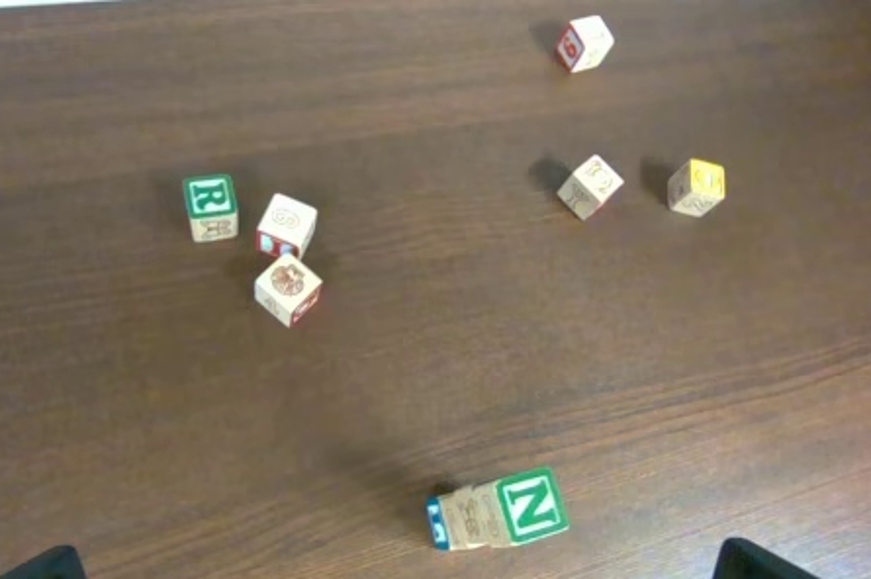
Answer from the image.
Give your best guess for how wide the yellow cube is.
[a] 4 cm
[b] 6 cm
a
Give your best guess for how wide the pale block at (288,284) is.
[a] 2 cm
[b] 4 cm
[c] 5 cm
b
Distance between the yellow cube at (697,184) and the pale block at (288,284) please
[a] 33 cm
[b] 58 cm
a
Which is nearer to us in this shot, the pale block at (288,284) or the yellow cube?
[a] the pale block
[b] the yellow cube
a
